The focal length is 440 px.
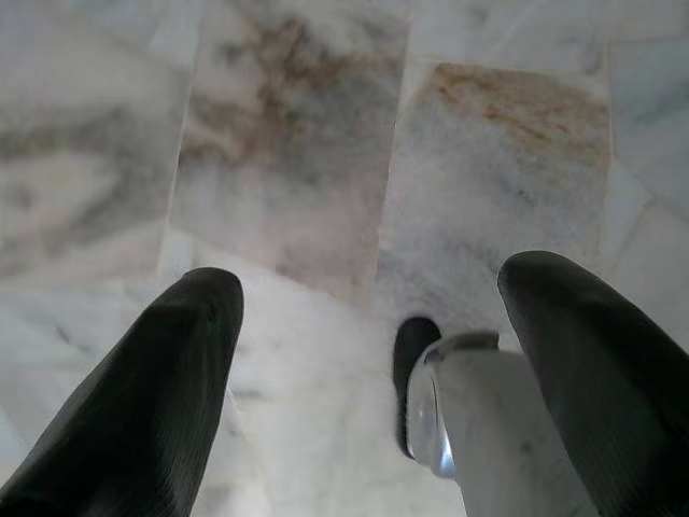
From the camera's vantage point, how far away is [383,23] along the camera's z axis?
0.639 metres

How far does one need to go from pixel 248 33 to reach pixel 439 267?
17.54 inches

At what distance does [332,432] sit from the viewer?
2.064 feet

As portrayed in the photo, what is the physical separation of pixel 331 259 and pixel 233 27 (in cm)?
37.4

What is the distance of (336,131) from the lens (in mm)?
635

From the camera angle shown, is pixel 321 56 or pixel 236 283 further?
pixel 321 56

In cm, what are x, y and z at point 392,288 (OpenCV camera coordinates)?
(6.3, 4.1, 62.7)

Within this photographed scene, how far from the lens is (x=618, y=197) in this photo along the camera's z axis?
62.8 cm

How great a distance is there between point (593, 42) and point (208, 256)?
2.117 ft

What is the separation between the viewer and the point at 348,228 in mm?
630

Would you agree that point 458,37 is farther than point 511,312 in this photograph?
Yes

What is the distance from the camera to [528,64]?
0.636 m

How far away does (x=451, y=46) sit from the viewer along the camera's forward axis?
0.637 metres

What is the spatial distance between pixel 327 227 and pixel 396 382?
0.795ft

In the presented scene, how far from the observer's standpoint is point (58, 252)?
2.080 feet

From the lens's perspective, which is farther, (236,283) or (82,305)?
(82,305)

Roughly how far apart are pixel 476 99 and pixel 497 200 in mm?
152

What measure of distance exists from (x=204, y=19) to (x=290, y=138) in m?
0.223

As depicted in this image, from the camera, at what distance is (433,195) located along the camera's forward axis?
630 mm

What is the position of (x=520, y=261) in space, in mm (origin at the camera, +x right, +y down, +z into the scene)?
(41, 0, 104)

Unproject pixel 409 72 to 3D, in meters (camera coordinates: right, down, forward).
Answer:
(0.089, -0.273, 0.636)
